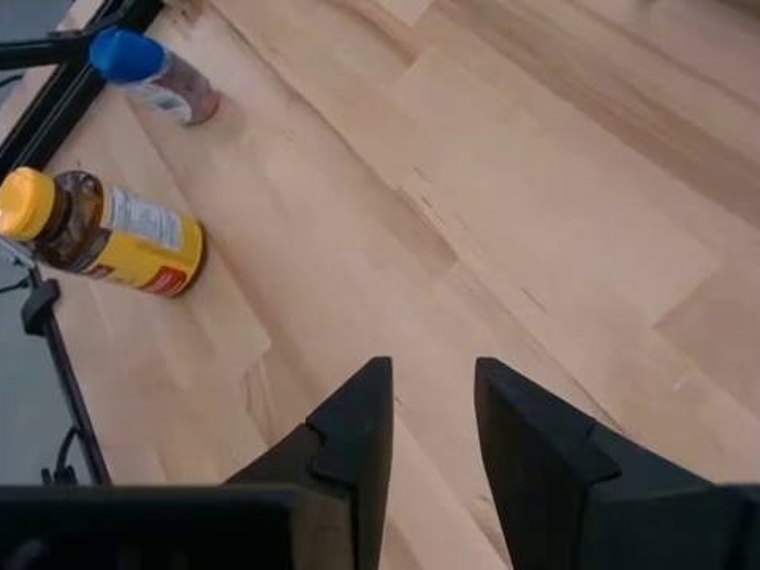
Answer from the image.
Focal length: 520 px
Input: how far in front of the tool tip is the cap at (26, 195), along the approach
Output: 23 centimetres
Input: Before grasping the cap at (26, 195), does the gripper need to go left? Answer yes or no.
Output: Yes
